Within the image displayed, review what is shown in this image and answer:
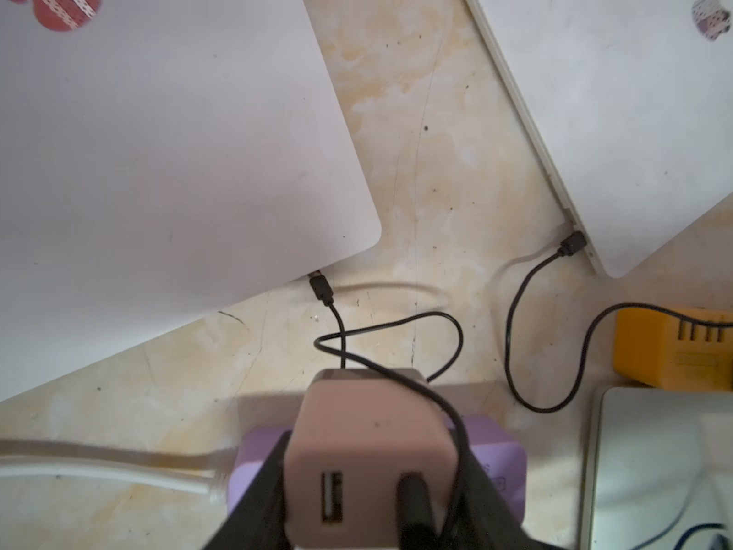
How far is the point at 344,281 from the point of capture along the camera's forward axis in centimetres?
17.9

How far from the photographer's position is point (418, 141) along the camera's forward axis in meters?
0.185

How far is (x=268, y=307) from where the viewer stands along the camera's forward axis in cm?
17.2

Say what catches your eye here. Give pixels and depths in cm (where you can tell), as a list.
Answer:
- laptop charger [366, 457]: 6.9 cm
- black cable [461, 336]
- white laptop [114, 166]: 14.3 cm
- orange charger [666, 347]: 18.8 cm

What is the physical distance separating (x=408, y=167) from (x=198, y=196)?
115 mm

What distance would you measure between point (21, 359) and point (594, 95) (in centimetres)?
33.6

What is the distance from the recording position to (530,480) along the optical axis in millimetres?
208

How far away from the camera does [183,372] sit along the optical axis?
0.166m

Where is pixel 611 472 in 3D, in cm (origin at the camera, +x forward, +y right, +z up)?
(20.5, 16.3, -12.3)

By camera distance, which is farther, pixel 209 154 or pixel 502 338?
pixel 502 338

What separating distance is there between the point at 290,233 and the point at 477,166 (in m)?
0.121

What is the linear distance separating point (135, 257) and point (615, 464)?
309 millimetres

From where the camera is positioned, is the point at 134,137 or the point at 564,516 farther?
the point at 564,516

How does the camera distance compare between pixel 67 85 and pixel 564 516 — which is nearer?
pixel 67 85

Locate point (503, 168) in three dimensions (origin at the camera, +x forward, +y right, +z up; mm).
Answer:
(195, 87, 63)

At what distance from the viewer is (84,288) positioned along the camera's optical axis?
0.143 meters

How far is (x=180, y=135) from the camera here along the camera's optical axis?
0.485 feet

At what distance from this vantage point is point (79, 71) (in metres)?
0.139
